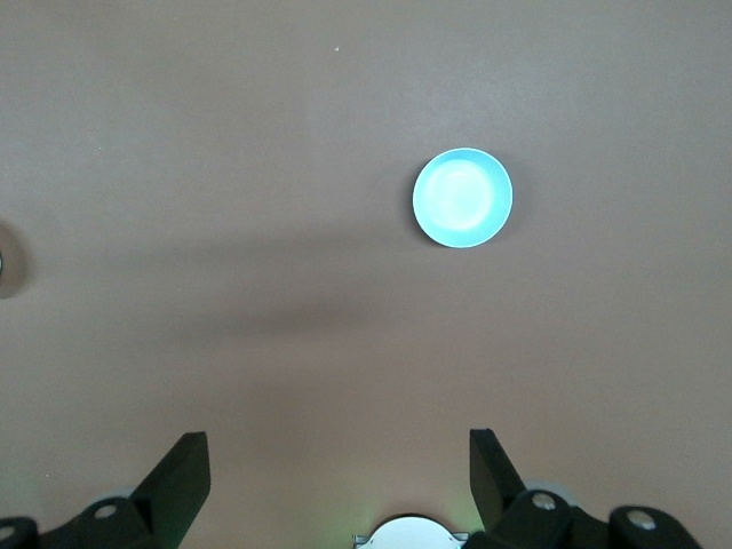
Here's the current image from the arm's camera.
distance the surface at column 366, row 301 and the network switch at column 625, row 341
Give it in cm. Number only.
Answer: No network switch visible.
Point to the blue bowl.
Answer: column 461, row 198
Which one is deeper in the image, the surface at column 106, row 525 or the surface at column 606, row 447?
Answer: surface at column 606, row 447
